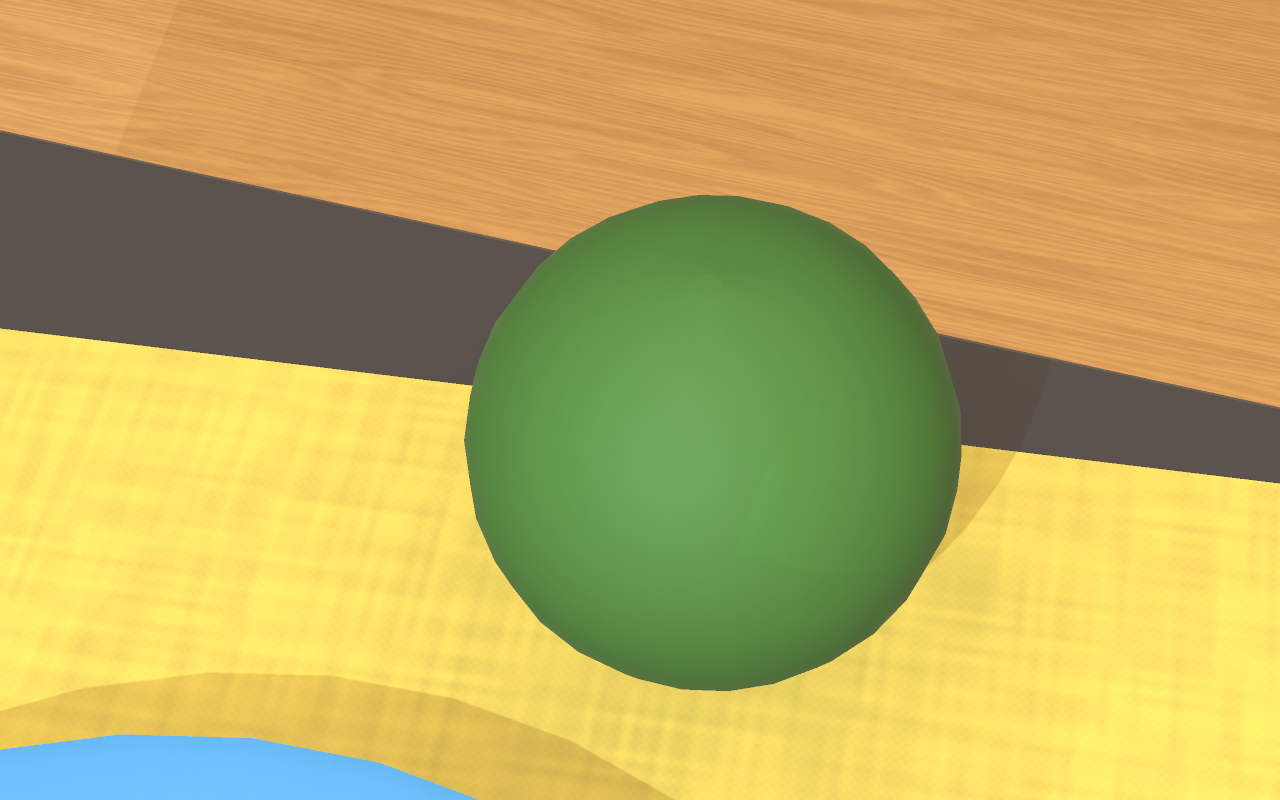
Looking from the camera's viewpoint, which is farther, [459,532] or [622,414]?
[459,532]

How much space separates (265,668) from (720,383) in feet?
0.30

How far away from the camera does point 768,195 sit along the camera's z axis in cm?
160.7

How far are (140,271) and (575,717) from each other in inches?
4.37

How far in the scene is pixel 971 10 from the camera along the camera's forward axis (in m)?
1.70

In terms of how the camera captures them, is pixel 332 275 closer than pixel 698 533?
No

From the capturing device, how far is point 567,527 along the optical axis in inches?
11.65

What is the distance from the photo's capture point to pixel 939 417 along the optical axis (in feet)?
1.00

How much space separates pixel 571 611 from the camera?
0.30 m

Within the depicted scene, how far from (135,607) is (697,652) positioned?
9.4 centimetres

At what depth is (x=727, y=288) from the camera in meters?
0.29

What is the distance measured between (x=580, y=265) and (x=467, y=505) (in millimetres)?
65

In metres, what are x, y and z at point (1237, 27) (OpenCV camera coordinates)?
(0.423, -0.264, 1.683)

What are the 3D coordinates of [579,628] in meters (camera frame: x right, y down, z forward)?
(-0.008, 0.029, 0.306)

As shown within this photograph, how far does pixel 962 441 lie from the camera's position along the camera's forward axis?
36.1cm

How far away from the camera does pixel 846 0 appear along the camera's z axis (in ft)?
5.63

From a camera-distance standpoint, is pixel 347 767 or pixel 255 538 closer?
pixel 347 767
